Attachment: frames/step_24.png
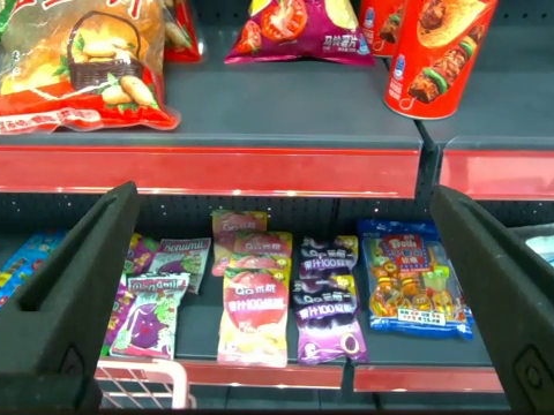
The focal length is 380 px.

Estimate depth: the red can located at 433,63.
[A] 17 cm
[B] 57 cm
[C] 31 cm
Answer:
C
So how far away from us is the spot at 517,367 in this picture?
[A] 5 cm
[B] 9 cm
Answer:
B
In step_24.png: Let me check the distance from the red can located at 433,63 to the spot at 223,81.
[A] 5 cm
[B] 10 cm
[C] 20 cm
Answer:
C
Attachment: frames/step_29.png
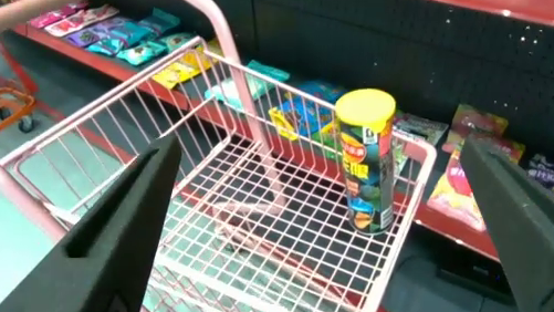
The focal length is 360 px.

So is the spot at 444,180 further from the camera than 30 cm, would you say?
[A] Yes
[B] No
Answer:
A
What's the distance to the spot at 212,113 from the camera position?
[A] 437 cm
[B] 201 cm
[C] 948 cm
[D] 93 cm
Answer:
D
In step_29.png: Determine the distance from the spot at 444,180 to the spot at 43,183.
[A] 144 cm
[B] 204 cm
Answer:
A
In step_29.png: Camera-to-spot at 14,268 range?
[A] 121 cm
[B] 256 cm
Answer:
A
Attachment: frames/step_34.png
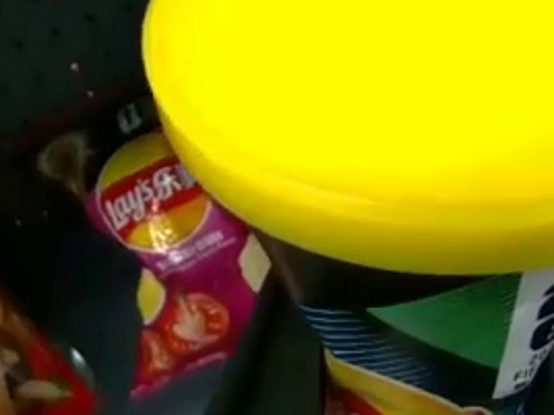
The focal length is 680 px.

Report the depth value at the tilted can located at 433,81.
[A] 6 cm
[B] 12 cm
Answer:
A
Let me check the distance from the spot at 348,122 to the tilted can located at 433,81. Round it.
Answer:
1 cm
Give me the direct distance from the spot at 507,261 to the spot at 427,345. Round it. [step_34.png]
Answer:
2 cm
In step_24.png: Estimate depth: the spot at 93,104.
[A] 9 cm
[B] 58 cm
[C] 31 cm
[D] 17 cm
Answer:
C
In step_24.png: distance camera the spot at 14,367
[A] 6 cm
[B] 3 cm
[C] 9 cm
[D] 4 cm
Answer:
A
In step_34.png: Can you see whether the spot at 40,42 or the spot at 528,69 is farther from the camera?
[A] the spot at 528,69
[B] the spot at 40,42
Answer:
B
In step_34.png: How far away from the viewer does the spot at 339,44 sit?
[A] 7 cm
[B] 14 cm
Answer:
A
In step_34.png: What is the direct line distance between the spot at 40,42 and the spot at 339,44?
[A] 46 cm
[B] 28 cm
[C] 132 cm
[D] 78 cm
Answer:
A
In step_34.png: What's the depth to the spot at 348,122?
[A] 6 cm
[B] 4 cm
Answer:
A
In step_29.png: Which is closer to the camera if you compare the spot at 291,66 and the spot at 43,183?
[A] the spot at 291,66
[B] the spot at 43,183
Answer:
A
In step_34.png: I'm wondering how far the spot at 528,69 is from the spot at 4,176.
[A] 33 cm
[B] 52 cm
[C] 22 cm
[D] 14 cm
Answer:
B
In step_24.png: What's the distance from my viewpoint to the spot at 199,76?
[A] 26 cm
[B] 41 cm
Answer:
B
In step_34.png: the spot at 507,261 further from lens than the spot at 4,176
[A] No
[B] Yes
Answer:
A
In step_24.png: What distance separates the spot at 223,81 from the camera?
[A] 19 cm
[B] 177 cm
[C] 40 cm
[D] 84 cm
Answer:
C
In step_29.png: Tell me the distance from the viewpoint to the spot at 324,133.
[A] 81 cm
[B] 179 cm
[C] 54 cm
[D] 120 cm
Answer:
A
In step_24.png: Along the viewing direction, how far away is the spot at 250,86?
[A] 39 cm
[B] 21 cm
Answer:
A
